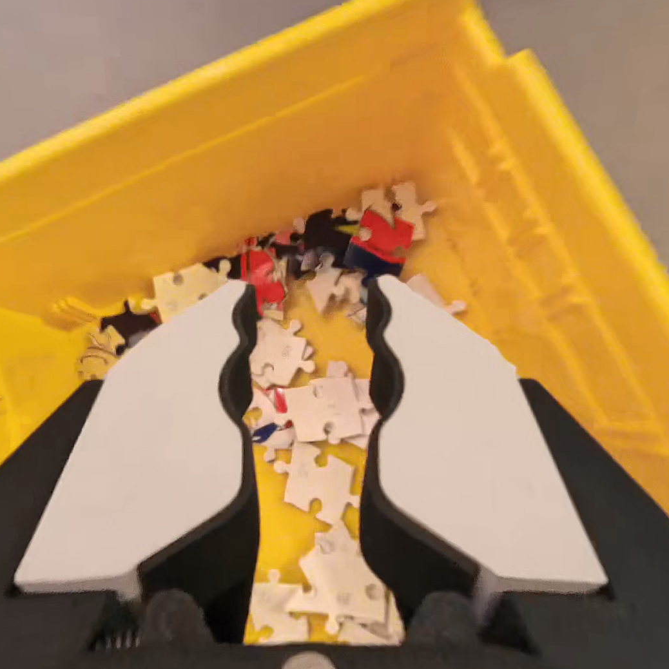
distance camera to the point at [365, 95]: 18 centimetres.
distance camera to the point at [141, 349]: 10 centimetres.
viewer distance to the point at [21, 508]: 7 centimetres.
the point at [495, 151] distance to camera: 16 centimetres.
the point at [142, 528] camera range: 7 centimetres.
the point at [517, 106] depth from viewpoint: 15 centimetres.
